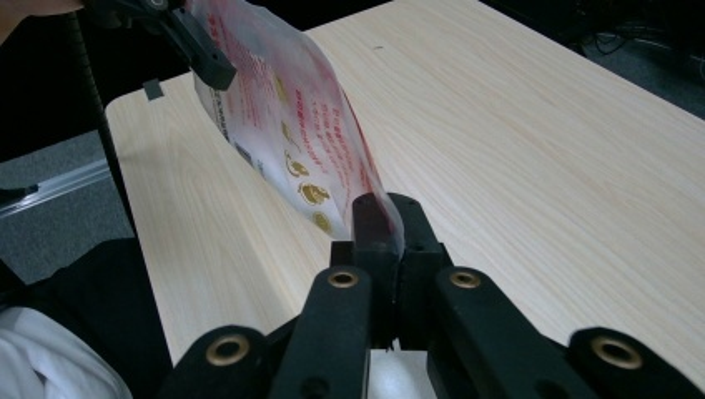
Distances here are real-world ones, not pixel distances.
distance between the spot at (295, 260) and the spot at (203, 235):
98 mm
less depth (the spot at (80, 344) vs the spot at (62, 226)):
The spot at (80, 344)
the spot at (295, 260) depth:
332 mm
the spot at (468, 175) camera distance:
380 mm
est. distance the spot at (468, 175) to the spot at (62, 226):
1288 mm
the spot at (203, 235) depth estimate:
354 mm
